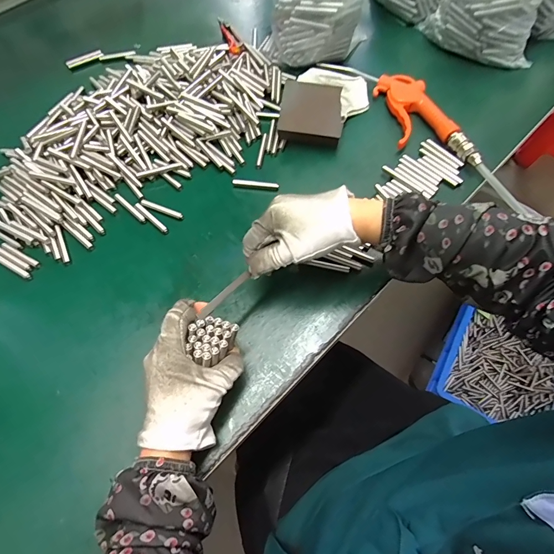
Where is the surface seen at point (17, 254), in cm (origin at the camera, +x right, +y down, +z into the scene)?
(-30.5, -2.6, 40.9)

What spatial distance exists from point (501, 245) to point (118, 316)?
0.369 metres

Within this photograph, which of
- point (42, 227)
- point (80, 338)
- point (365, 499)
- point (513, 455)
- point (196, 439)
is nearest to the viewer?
point (513, 455)

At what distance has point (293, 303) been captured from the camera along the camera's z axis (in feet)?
1.227

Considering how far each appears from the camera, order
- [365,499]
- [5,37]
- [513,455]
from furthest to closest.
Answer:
[5,37], [365,499], [513,455]

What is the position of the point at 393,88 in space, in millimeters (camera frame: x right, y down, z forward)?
(166, -269, 497)

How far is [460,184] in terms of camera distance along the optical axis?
43.3 centimetres

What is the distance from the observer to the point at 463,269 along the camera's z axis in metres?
0.294

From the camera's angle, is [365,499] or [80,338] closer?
[365,499]

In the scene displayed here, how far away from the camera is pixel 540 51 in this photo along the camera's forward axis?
547mm

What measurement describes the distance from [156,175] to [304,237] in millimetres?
262

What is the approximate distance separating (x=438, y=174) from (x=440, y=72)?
0.943 feet

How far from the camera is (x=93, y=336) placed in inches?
14.76

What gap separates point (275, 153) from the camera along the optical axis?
1.537ft

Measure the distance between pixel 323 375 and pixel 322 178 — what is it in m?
0.289

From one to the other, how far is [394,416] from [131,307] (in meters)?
0.389

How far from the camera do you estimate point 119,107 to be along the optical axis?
18.77 inches

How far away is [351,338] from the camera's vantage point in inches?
42.11

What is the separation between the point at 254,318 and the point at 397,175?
253 millimetres

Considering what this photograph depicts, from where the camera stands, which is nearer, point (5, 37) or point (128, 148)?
point (128, 148)

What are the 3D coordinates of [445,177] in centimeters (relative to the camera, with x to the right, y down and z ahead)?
(21.1, -12.5, 43.6)

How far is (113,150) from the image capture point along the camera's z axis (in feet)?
1.523

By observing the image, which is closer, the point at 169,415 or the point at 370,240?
the point at 169,415
